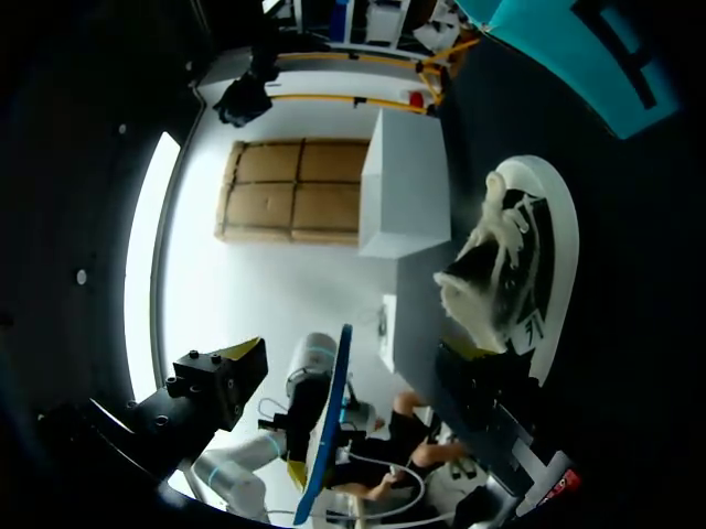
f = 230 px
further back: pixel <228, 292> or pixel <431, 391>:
pixel <228, 292>
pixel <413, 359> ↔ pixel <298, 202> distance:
1.304 m
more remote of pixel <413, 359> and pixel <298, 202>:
pixel <298, 202>
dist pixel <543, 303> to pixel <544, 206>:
0.083 m
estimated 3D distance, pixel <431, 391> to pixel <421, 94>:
2.382 m
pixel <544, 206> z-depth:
0.148 m
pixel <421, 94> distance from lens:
1.774 m
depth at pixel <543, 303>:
0.146 m
